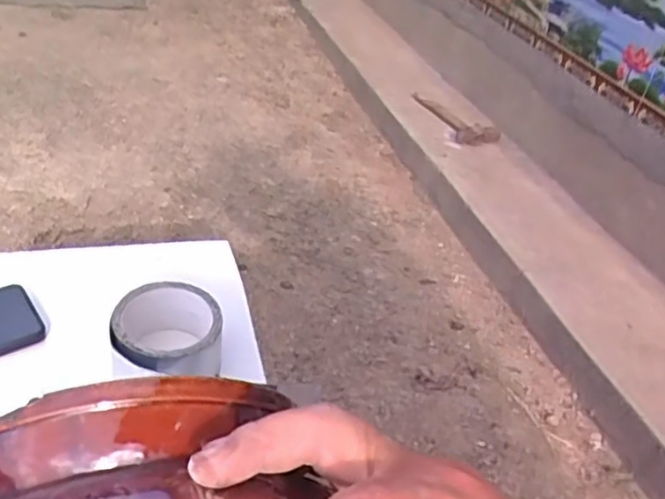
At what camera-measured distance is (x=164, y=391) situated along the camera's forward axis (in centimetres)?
25.3

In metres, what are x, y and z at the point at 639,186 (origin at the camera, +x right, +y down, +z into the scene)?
(0.581, -0.120, 1.281)

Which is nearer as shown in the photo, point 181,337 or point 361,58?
point 181,337

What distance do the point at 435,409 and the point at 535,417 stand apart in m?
0.158

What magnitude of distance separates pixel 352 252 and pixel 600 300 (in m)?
0.464

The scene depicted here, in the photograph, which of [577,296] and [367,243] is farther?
[367,243]

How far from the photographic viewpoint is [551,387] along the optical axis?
110.9 cm

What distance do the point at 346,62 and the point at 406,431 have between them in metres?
1.439

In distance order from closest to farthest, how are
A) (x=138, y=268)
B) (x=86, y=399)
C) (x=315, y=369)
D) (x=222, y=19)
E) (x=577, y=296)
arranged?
(x=86, y=399)
(x=138, y=268)
(x=315, y=369)
(x=577, y=296)
(x=222, y=19)

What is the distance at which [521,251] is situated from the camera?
4.234 feet

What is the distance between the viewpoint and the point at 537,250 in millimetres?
1284

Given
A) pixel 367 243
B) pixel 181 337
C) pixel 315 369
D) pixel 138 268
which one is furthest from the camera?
pixel 367 243

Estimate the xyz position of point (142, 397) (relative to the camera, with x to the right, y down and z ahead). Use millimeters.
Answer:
(-75, 58, 249)

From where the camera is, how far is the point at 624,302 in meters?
1.187

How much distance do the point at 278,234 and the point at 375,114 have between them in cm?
63.9

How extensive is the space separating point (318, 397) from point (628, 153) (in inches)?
30.61

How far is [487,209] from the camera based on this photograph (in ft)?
4.658

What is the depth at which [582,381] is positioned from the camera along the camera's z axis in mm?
1078

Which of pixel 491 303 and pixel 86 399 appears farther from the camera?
pixel 491 303

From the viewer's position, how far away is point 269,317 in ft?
3.748

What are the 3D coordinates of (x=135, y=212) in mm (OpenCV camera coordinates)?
(-416, -78, 1339)

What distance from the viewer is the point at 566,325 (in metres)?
1.135

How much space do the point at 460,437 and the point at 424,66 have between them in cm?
135.8
